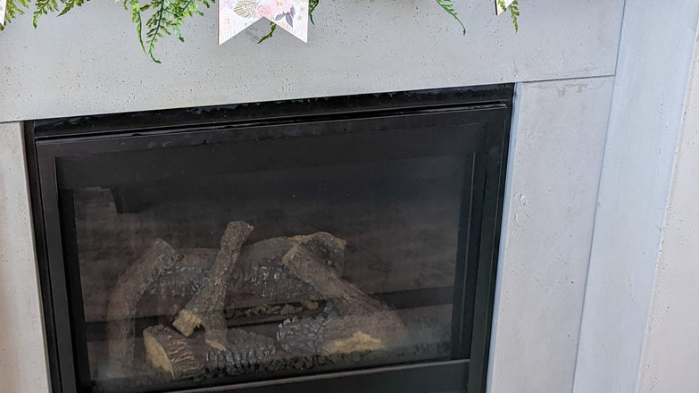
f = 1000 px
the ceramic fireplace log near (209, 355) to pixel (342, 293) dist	0.3 meters
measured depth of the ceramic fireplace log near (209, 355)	1.8 meters
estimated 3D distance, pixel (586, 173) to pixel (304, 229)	0.5 meters
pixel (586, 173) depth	1.8 meters
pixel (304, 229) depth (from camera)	1.8 meters
